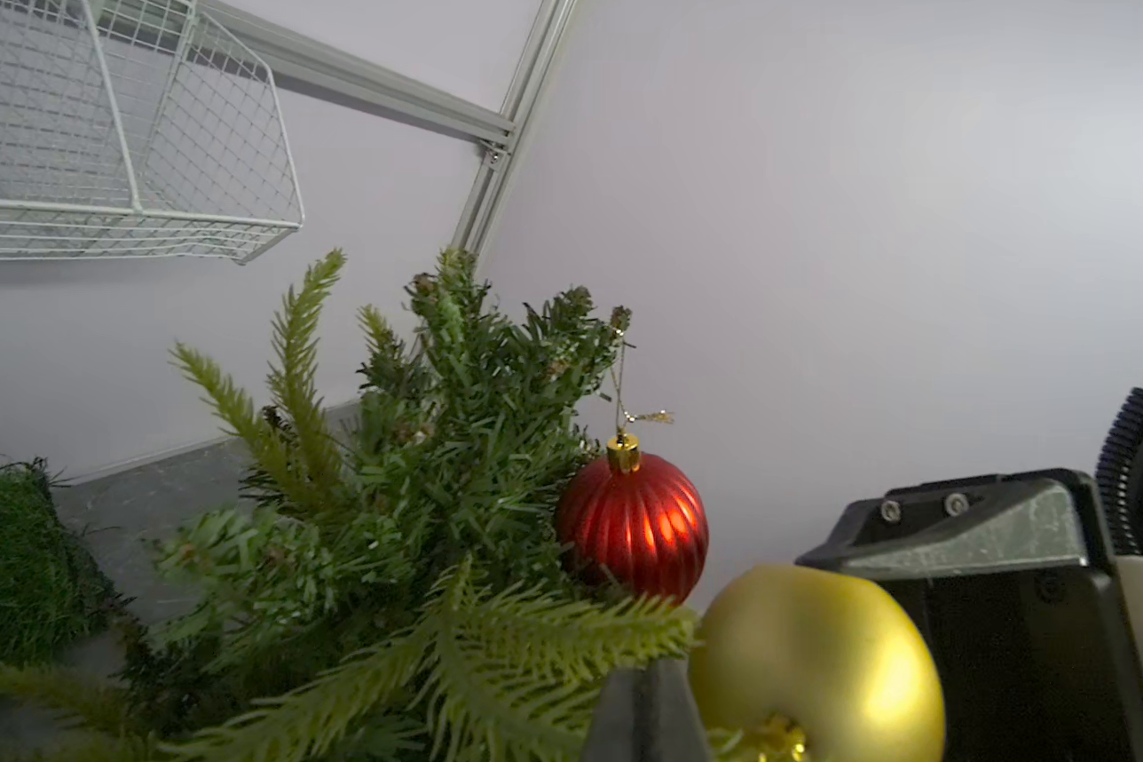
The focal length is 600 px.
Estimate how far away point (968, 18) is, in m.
0.665
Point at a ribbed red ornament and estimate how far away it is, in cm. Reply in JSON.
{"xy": [631, 522], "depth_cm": 19.6}
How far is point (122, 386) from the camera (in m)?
0.542
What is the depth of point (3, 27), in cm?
36.0
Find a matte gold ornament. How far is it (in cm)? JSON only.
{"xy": [831, 694], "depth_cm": 10.6}
